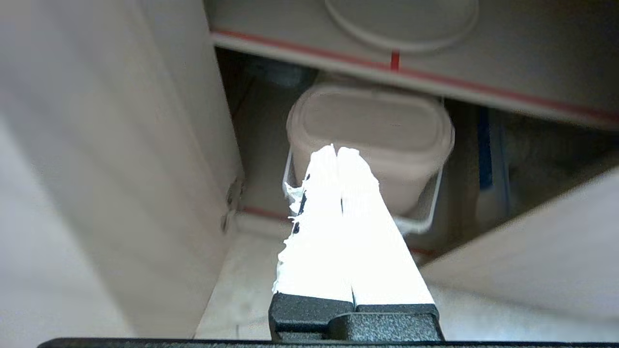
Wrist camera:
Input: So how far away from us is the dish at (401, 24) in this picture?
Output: 38.8cm
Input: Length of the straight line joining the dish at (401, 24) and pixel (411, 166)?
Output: 18.1cm
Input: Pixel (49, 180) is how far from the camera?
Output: 20.3cm
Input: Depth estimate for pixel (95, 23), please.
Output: 20.1cm
